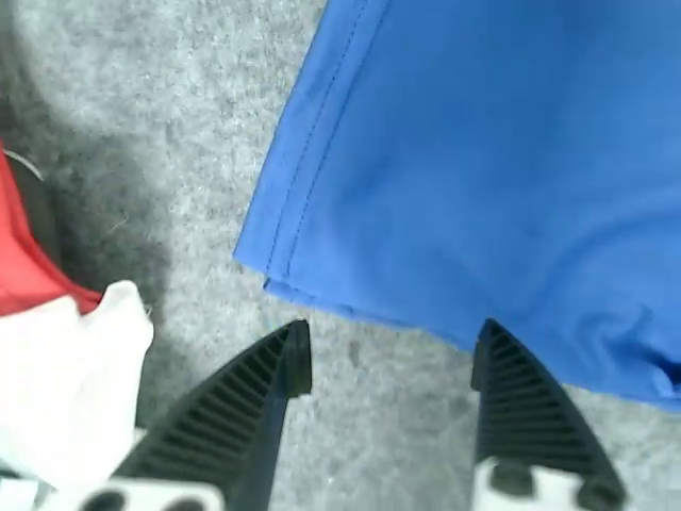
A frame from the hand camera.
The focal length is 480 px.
In camera coordinates, pixel (x=252, y=338) has a depth of 19.5 centimeters.
The estimated depth of pixel (x=304, y=121) from the camera is 16.8 centimeters.
The camera's distance to pixel (x=292, y=287) comes out to 18.8 centimeters.
The range from the camera to pixel (x=234, y=342) is 19.6 centimeters.
Of pixel (x=418, y=378) and pixel (x=239, y=179), the one with the larger depth is pixel (x=418, y=378).
The estimated distance from pixel (x=239, y=179) to pixel (x=304, y=121) is 3.1 centimeters.
Looking through the camera, pixel (x=430, y=338) is about 19.8 centimeters away.
